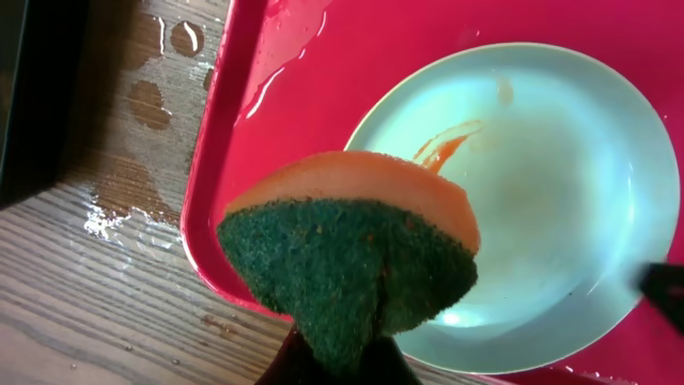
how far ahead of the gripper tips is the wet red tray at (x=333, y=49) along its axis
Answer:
135 millimeters.
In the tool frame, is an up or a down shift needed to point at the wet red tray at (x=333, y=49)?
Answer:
Up.
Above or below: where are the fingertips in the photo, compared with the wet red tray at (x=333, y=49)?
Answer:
Below.
